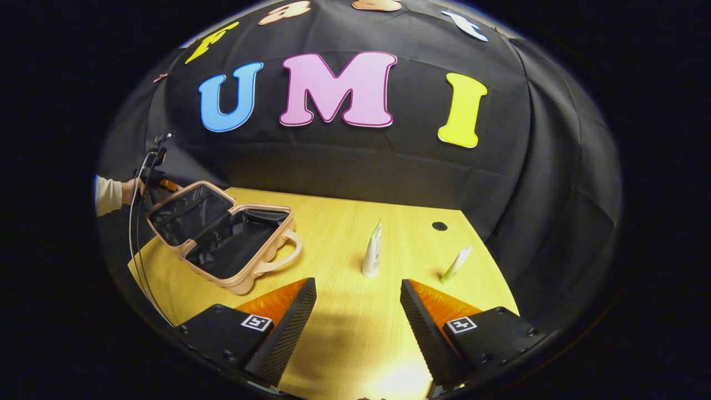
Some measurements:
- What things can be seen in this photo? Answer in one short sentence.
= There is an open pink case, two upright tubes, a table, colorful letters on a black cloth, part of a person's arm, and two gripper jaws.
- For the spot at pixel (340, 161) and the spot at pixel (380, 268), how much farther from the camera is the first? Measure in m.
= 0.19
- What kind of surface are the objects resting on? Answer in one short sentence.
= They are resting on a light, wood-look tabletop.
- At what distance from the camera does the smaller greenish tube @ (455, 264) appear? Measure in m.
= 0.30
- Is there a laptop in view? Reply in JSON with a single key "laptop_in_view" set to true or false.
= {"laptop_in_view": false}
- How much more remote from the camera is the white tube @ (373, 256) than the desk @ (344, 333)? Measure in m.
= 0.10
